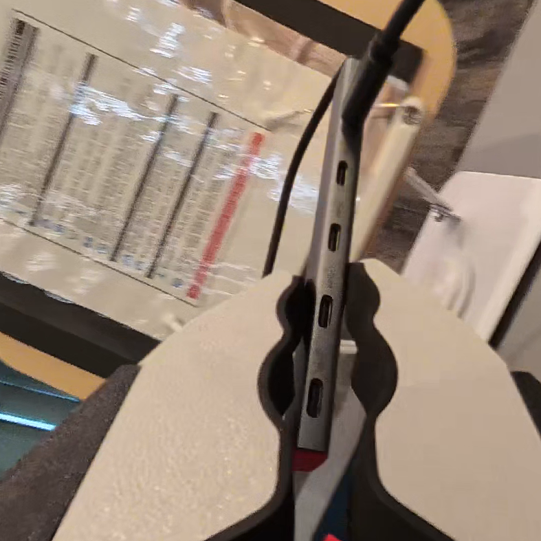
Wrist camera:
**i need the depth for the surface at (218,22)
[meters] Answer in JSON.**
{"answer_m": 0.364}

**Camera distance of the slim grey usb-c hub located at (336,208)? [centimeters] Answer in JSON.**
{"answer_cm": 13.9}

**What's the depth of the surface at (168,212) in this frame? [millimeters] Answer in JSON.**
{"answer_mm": 380}

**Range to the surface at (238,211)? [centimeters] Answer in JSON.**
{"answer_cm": 37.2}

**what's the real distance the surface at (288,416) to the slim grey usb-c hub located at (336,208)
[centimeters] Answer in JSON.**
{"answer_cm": 5.5}

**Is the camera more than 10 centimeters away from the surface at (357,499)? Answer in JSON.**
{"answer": false}

